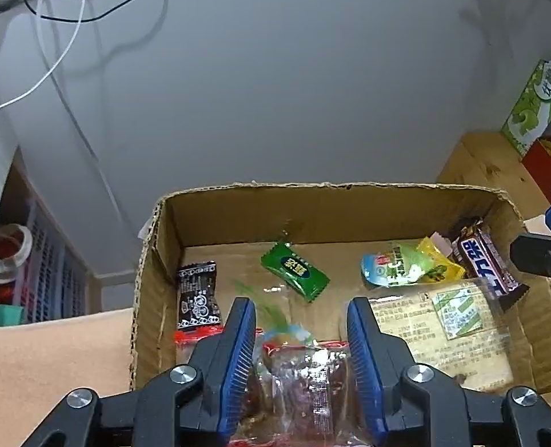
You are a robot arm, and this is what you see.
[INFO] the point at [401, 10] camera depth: 46.1 cm
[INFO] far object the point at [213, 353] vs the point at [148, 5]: The point at [148, 5]
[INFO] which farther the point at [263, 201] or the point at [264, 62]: The point at [264, 62]
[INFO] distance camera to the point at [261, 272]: 24.2 cm
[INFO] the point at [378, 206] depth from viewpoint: 23.4 cm
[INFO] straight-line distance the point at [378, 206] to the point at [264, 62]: 37.2 cm
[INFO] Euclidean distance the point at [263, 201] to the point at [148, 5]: 36.2 cm
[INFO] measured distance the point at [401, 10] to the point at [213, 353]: 57.1 cm
